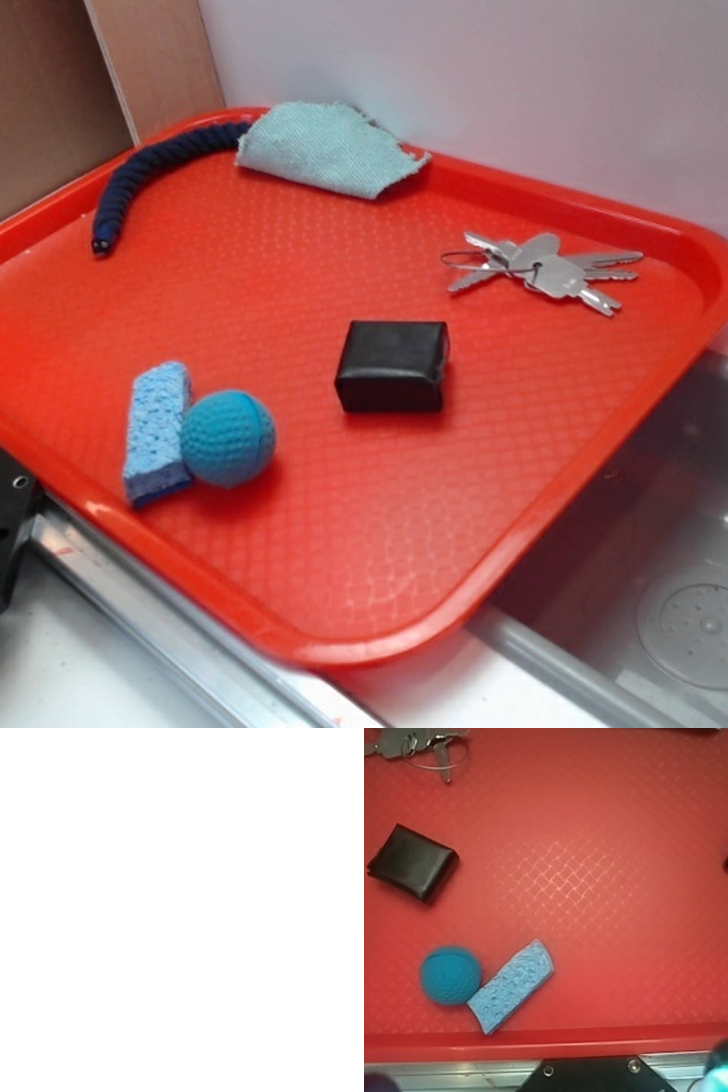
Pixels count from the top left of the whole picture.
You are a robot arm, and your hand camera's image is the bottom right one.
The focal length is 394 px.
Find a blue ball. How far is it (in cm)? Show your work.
Position in the image: (451, 975)
Endpoints: (429, 997), (471, 954)
Size in pixels = √((471 - 429)² + (997 - 954)²) = 60 px
True size ≈ 4.1 cm
Distance = focal length · true size / size in pixels = 394 · 4.1 / 60 = 26.9 cm
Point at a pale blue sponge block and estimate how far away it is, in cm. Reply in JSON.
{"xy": [512, 984], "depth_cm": 26.1}
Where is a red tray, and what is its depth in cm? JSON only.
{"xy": [595, 869], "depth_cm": 28.6}
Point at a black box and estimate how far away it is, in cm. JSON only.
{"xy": [413, 863], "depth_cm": 25.8}
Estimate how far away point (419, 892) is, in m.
0.26
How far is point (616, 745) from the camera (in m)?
0.29
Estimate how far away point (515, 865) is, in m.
0.28
